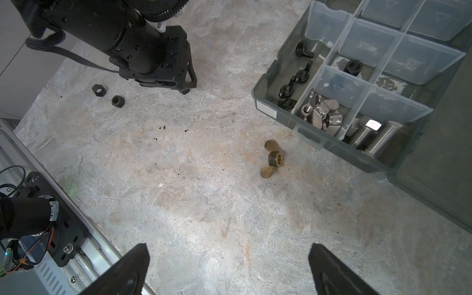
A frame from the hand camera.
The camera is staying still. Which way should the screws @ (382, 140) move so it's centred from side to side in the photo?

Left.

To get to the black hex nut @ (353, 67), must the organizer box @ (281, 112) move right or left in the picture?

Right.

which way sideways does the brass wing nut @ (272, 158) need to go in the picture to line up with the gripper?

Left.

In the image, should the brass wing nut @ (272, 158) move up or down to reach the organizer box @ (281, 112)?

Up.

